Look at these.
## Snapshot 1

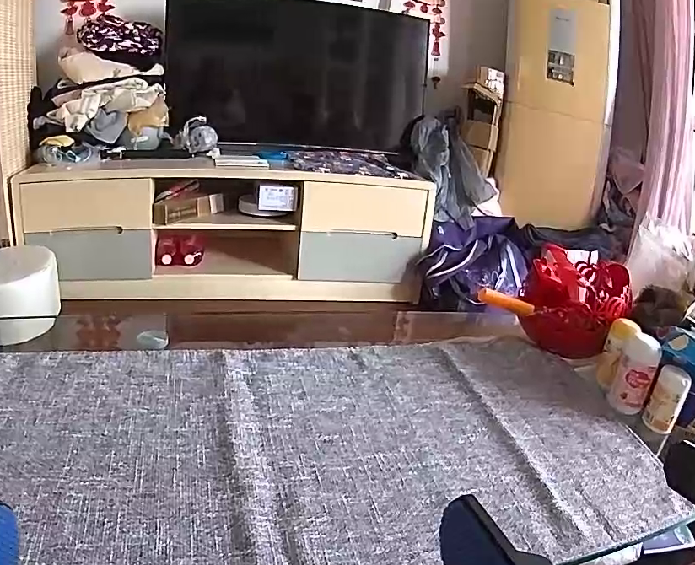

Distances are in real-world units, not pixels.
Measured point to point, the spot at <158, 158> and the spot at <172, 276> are 1.5 feet apart.
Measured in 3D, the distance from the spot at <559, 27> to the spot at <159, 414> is 7.0 feet.
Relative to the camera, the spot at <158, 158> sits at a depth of 5.8 feet.
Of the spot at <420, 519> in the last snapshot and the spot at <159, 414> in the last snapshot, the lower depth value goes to the spot at <420, 519> in the last snapshot.
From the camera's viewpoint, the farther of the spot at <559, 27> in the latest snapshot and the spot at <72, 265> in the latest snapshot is the spot at <559, 27> in the latest snapshot.
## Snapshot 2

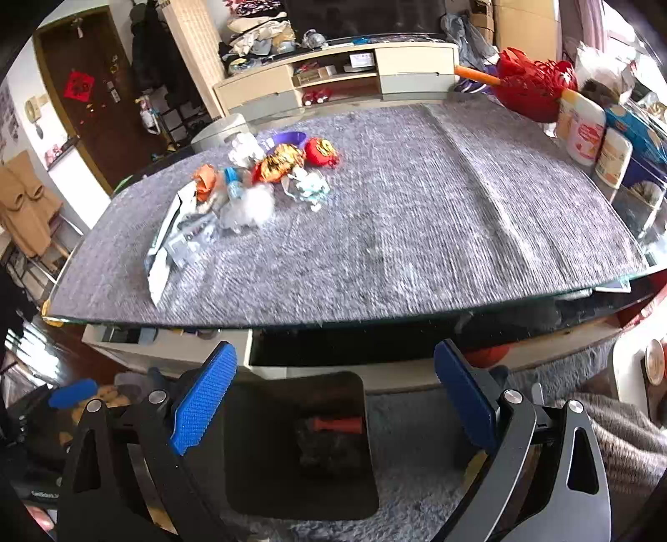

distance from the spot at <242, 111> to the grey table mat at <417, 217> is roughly 5.3 feet
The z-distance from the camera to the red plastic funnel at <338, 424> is 1.4 feet.
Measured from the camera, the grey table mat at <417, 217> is 0.7 feet away.
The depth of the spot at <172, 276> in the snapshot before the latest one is 5.7 feet.
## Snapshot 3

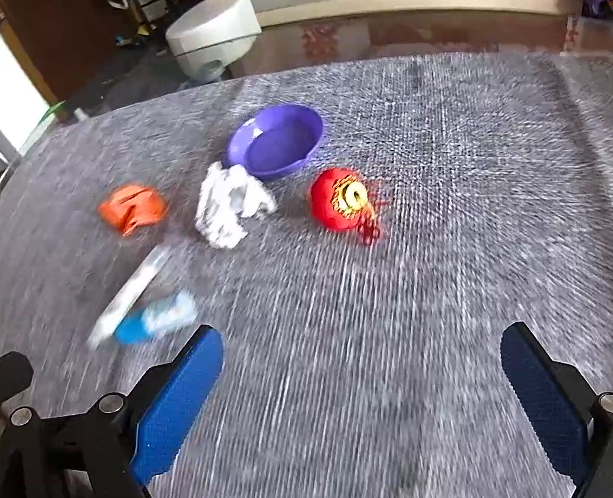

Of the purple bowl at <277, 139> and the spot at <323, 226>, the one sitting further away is the purple bowl at <277, 139>.
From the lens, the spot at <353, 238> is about 0.7 feet away.
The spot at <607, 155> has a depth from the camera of 0.6 feet.
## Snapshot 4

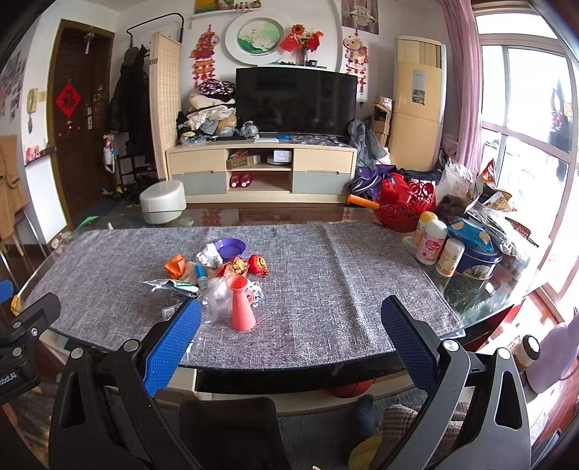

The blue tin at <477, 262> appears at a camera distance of 1.3 feet.
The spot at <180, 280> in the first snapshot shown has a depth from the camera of 5.7 feet.
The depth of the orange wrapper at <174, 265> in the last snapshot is 1.3 feet.
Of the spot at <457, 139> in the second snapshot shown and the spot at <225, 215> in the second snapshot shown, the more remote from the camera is the spot at <457, 139> in the second snapshot shown.
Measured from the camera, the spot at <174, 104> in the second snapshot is 4.8 feet away.
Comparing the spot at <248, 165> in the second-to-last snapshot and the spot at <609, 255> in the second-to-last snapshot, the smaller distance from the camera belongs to the spot at <609, 255> in the second-to-last snapshot.
